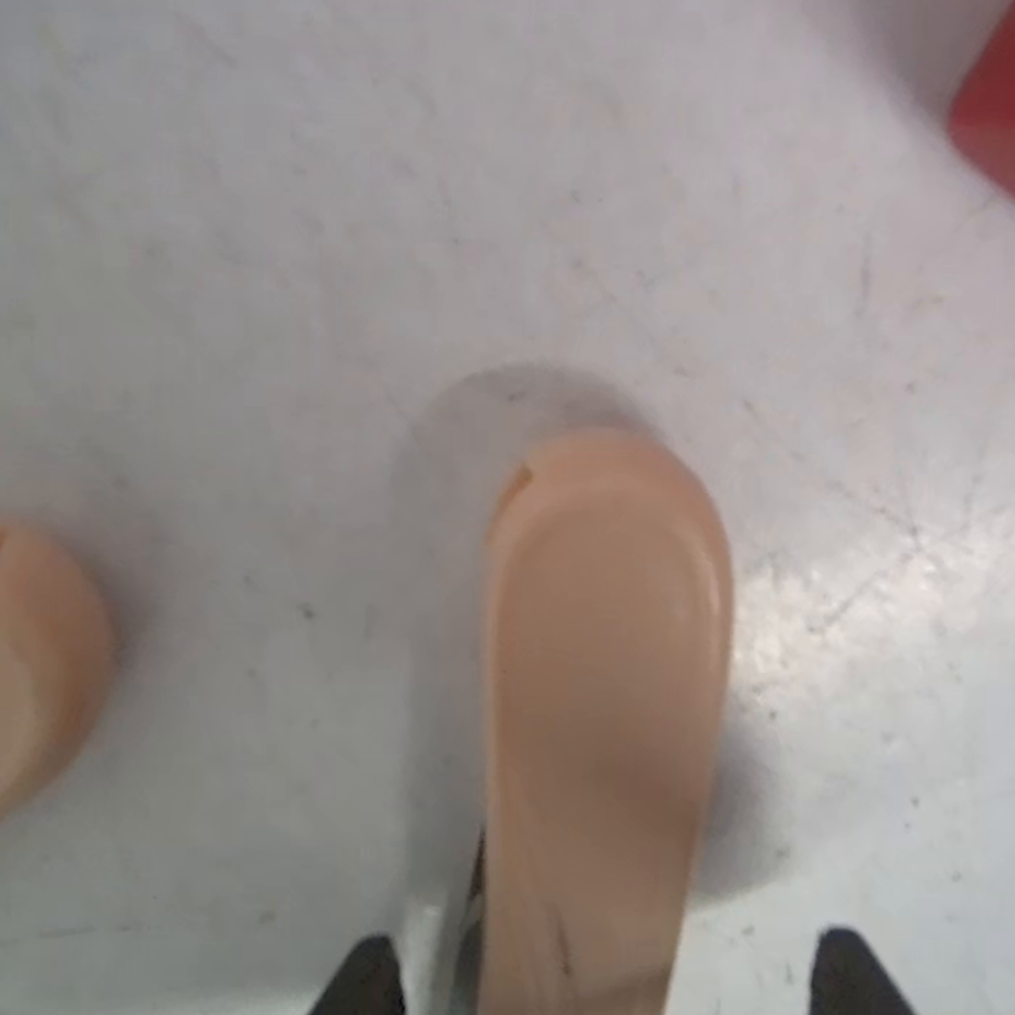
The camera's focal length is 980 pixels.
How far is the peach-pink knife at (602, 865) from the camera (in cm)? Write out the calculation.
True span ≈ 2.0 cm
Endpoints: (481, 853), (693, 874)
Span in pixels = √((693 − 481)² + (874 − 853)²) = 213 px
Distance = focal length × true span / span in pixels = 980 × 2.0 / 213 = 9.2 cm
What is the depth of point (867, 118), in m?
0.083
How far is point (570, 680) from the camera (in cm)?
8.3
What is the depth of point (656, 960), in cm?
9.2
